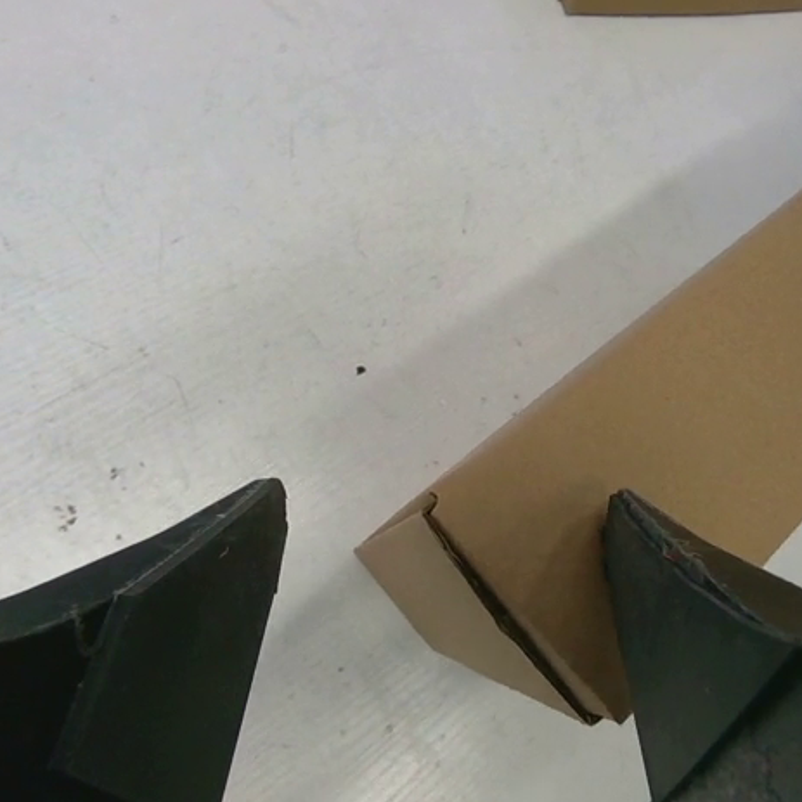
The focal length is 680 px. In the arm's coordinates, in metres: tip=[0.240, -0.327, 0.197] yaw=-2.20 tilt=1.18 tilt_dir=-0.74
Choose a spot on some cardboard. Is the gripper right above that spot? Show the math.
Cardboard: at (731, 406)
Spot straight below the gripper: (440, 502)
Error right in the picture ≈ 0.077 m
Error up in the picture ≈ 0.029 m
Picture right, in the arm's axes = (cos(yaw), sin(yaw)) = (cos(-2.20), sin(-2.20)) = (-0.589, -0.808)
Picture up, in the arm's axes = (-sin(yaw), cos(yaw)) = (0.808, -0.589)
Move = error right × picture right + error up × picture up = 0.077 × (-0.589, -0.808) + 0.029 × (0.808, -0.589) = (-0.022, -0.079) m
Goal = tip + move = (0.240, -0.327) + (-0.022, -0.079) = (0.218, -0.406) m
Distance to move = √((-0.022)² + (-0.079)²) = 0.082 m
Lined up (within 0.02 m)? 0.082 ≥ 0.02, so no
